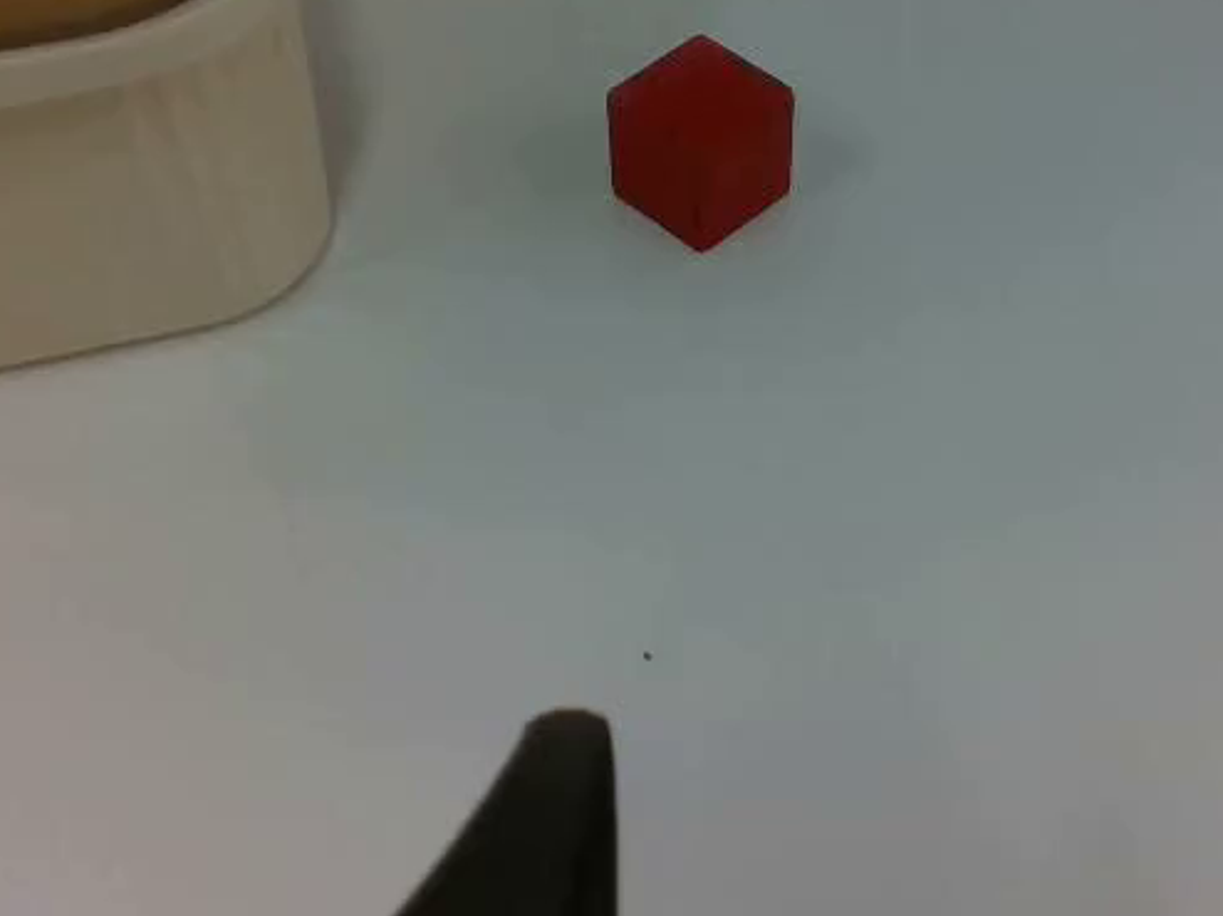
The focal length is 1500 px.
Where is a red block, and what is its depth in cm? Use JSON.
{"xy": [701, 142], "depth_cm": 52.4}
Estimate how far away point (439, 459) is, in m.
0.480
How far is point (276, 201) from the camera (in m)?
0.506
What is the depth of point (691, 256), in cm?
54.6
